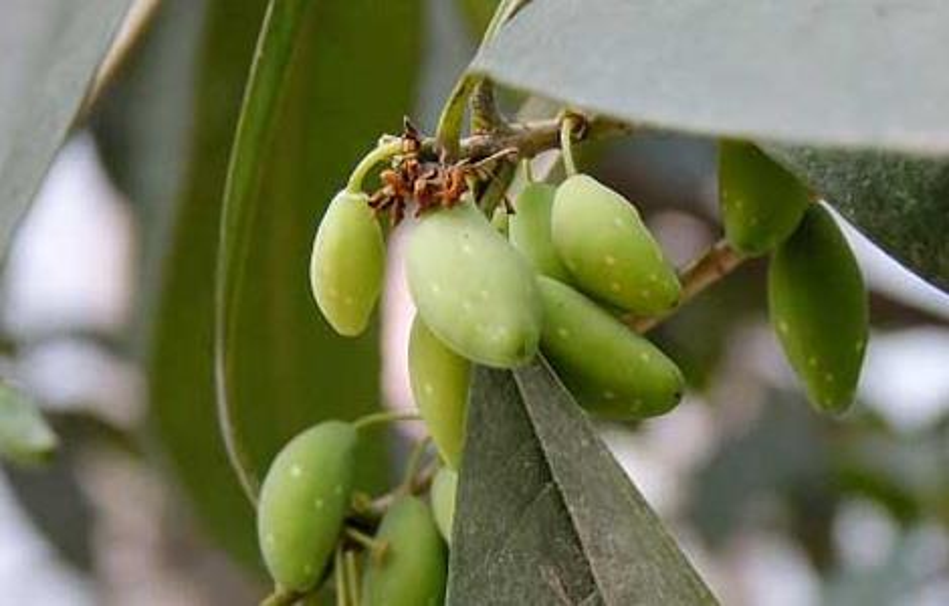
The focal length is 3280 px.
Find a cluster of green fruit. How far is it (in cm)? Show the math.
Location: (513, 297)
Opposite edges: (311, 269), (667, 310)
Size in pixels = √((667 - 311)² + (310 - 269)²) = 358 px
Real size ≈ 3.2 cm
Depth = focal length × real size / size in pixels = 3280 × 3.2 / 358 = 29.3 cm
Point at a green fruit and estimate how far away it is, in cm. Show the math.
Location: (820, 310)
Opposite edges: (808, 211), (832, 411)
Size in pixels = √((832 - 808)² + (411 - 211)²) = 201 px
Real size ≈ 2.0 cm
Depth = focal length × real size / size in pixels = 3280 × 2.0 / 201 = 32.6 cm
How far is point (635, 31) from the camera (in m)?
0.256
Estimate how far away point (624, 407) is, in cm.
30.0
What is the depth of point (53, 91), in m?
0.327
